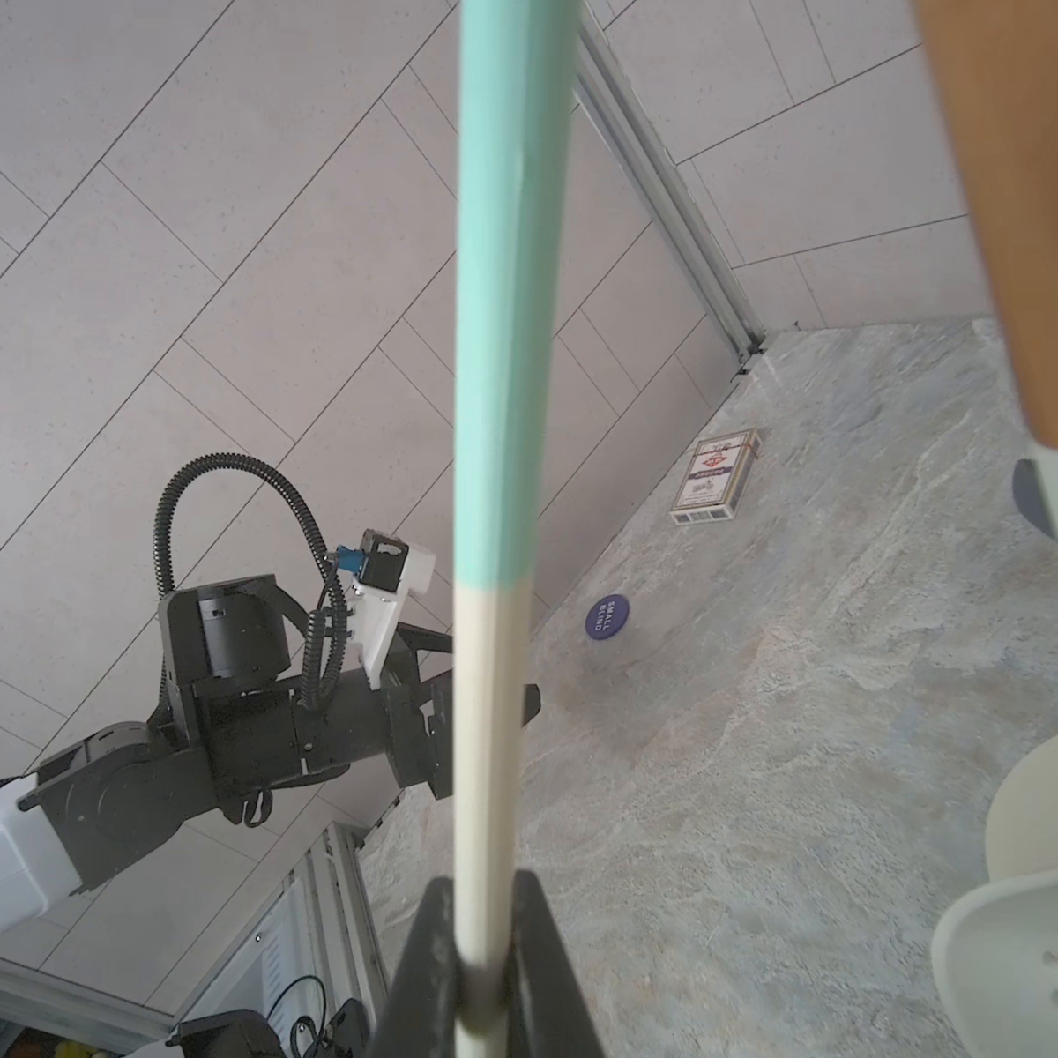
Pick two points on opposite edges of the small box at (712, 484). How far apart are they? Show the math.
Real size ~ 9.4 cm
Edge pixels: (699, 521), (730, 434)
Size in the image = sqrt((730 - 699)**2 + (521 - 434)**2) = 92 px
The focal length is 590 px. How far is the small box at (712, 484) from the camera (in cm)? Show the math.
Depth = focal length * real size / size in the image = 590 * 9.4 / 92 = 60.3 cm
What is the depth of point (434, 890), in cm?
8.7
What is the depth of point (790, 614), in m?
0.450
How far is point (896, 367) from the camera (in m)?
0.521
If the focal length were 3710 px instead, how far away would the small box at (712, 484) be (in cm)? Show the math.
Depth = focal length * real size / size in the image = 3710 * 9.4 / 92 = 379.1 cm
